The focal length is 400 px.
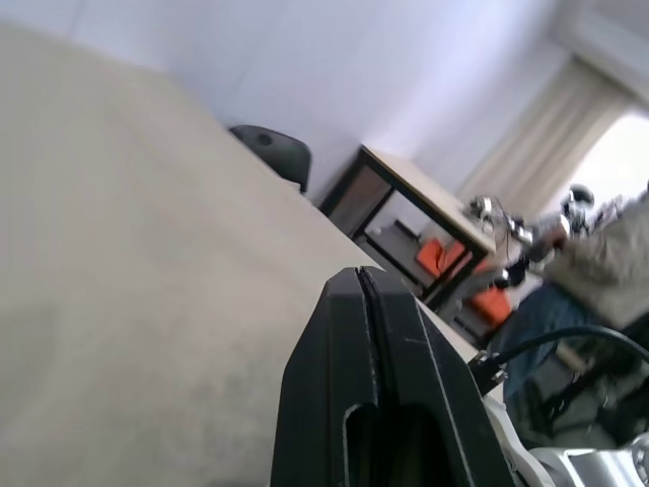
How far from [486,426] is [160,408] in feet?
0.618

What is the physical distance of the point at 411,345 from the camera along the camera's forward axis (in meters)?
0.067

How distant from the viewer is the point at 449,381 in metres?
0.063

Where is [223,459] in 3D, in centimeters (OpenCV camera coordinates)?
(-5.2, 11.1, 20.2)

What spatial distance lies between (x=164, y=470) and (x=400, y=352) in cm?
16.5

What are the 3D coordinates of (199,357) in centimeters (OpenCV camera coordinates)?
(-7.8, 7.0, 24.5)

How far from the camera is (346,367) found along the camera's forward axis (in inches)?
2.44

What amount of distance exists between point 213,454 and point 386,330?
0.570 ft

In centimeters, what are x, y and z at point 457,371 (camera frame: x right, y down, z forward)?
(2.2, 2.1, 6.5)

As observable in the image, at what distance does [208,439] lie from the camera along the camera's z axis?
8.08 inches

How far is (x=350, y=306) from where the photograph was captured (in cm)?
7.6

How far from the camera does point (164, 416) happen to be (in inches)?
7.87

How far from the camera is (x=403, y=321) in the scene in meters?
0.072

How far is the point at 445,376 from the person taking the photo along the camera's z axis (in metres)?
0.063

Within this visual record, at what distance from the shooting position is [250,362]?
270mm
